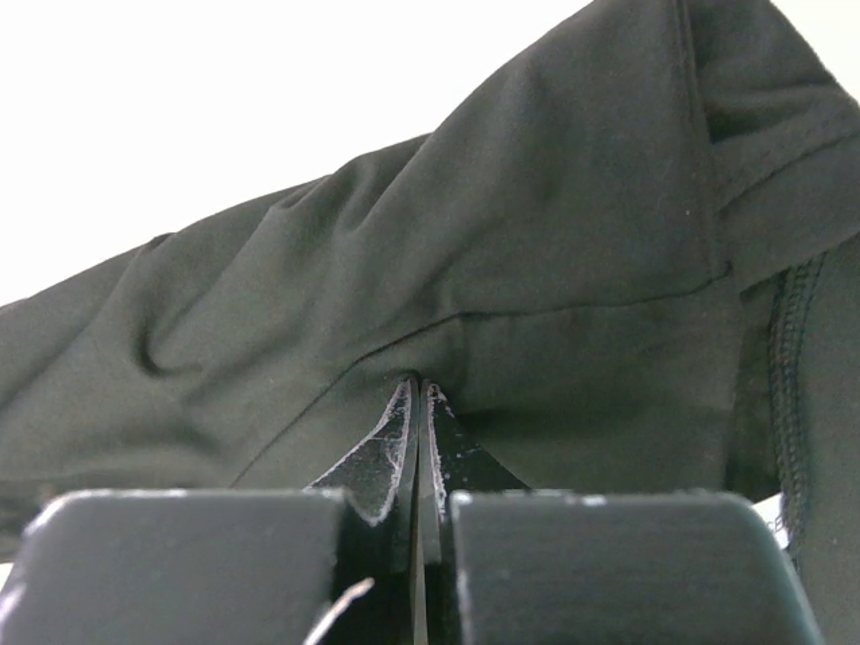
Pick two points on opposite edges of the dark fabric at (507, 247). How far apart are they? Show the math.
Actual size ≈ 19.6 cm
Opposite edges: (134, 249), (832, 247)
Size in pixels = √((832 − 134)² + (249 − 247)²) = 698 px
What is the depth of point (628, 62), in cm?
12.4
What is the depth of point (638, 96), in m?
0.126
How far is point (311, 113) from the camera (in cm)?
14.3
